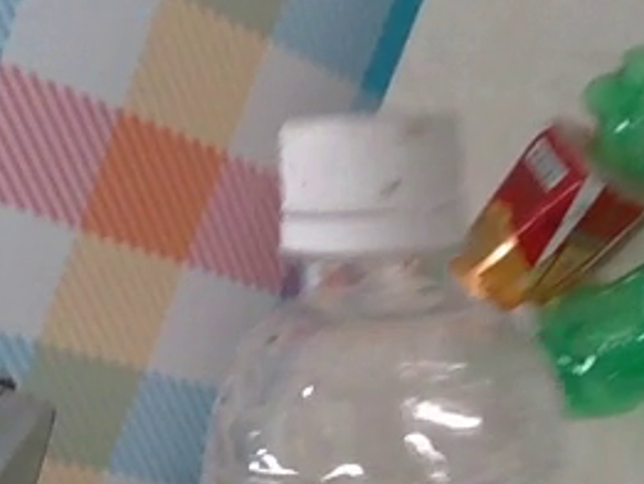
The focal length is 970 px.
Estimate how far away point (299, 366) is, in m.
0.15
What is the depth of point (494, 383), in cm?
14.6
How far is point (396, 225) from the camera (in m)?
0.15
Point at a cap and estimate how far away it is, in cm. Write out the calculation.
Pixel: (368, 181)
Opposite edges: (283, 185), (461, 181)
Apparent size = √((461 − 283)² + (185 − 181)²) = 178 px
True size ≈ 2.8 cm
Distance from the camera = focal length × true size / apparent size = 970 × 2.8 / 178 = 15.3 cm
